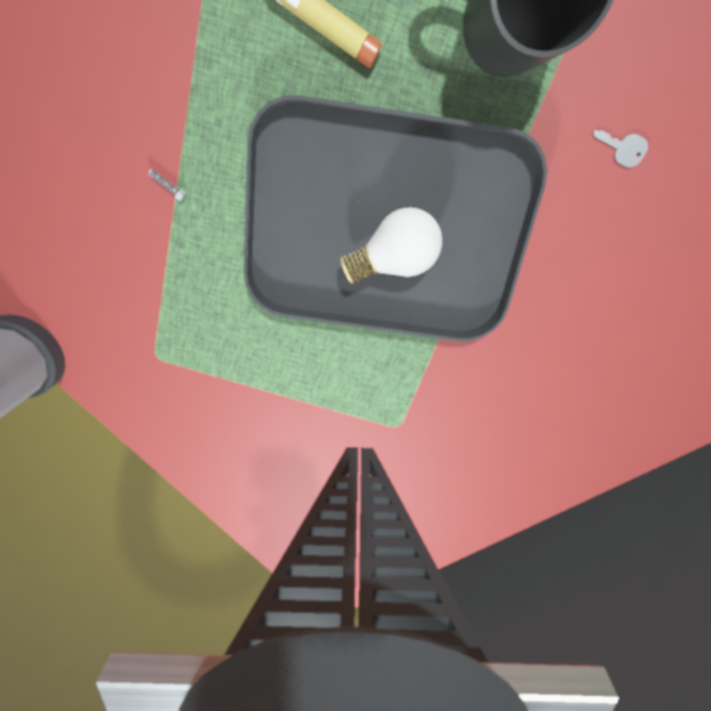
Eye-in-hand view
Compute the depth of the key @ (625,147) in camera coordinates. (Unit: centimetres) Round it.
Relative to the camera, the key @ (625,147) sits at a depth of 37 centimetres.

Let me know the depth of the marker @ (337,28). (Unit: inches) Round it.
From the viewpoint of this photo, the marker @ (337,28) is 13 inches away.

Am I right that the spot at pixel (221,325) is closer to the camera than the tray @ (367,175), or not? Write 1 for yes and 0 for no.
0

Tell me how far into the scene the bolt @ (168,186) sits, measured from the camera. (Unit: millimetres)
The bolt @ (168,186) has a depth from the camera of 395 millimetres.

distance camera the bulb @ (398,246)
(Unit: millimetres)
In camera coordinates, the bulb @ (398,246) has a depth of 360 millimetres.

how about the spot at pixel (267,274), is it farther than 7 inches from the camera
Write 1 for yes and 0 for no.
1

